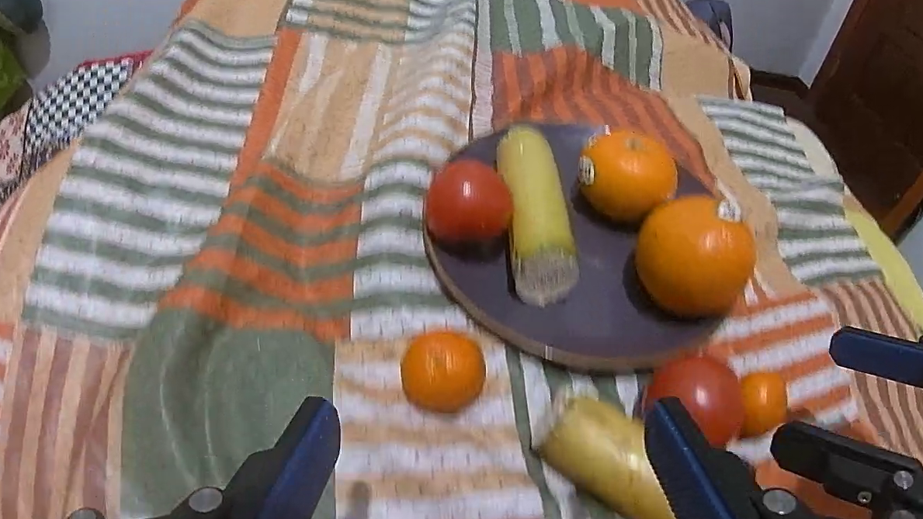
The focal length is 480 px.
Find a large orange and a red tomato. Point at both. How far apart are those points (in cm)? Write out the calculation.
Large orange: at (693, 255), depth ≈ 21.9 cm
Red tomato: at (469, 205), depth ≈ 23.7 cm
Gap across the image ≈ 11.3 cm
Depth gap = 23.7 − 21.9 = 1.8 cm
Straight-line distance = √(gap across the image² + depth gap²) = √(11.3² + 1.8²) = 11.4 cm
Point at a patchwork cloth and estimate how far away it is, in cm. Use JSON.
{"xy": [219, 258], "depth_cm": 21.6}
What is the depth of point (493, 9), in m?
0.441
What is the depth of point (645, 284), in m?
0.243
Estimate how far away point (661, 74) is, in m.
0.471
